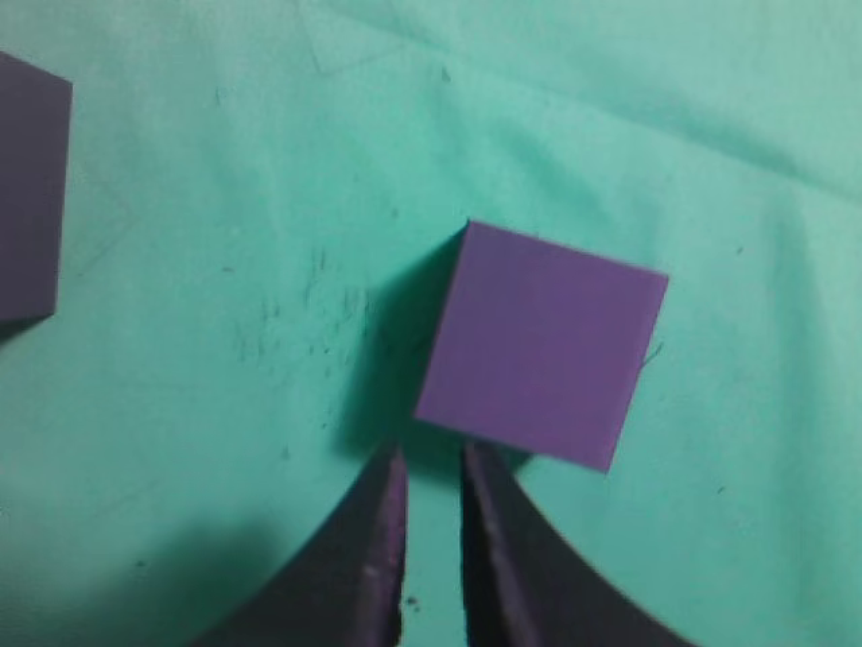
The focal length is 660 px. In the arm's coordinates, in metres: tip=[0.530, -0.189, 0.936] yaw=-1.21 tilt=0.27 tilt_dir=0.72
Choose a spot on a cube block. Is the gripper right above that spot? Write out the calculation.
Cube block: at (542, 345)
Going straight down, the gripper lands at: (444, 357)
Offset right in the picture ≈ 0.026 m
Offset up in the picture ≈ 0.003 m
Picture right, in the arm's axes = (cos(yaw), sin(yaw)) = (cos(-1.21), sin(-1.21)) = (0.353, -0.936)
Picture up, in the arm's axes = (-sin(yaw), cos(yaw)) = (0.936, 0.353)
Move = offset right × picture right + offset up × picture up = 0.026 × (0.353, -0.936) + 0.003 × (0.936, 0.353) = (0.012, -0.023) m
New position = tip + move = (0.530, -0.189) + (0.012, -0.023) = (0.542, -0.212) m
Distance to move = √(0.012² + (-0.023)²) = 0.026 m
Lined up (within 0.02 m)? 0.026 ≥ 0.02, so no
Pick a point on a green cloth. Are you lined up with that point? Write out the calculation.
Green cloth: at (271, 162)
Going straight down, the gripper lands at: (444, 357)
Offset right in the picture ≈ -0.061 m
Offset up in the picture ≈ 0.053 m
Picture right, in the arm's axes = (cos(yaw), sin(yaw)) = (cos(-1.21), sin(-1.21)) = (0.353, -0.936)
Picture up, in the arm's axes = (-sin(yaw), cos(yaw)) = (0.936, 0.353)
Move = offset right × picture right + offset up × picture up = -0.061 × (0.353, -0.936) + 0.053 × (0.936, 0.353) = (0.028, 0.076) m
New position = tip + move = (0.530, -0.189) + (0.028, 0.076) = (0.558, -0.113) m
Distance to move = √(0.028² + 0.076²) = 0.081 m
Lined up (within 0.02 m)? 0.081 ≥ 0.02, so no
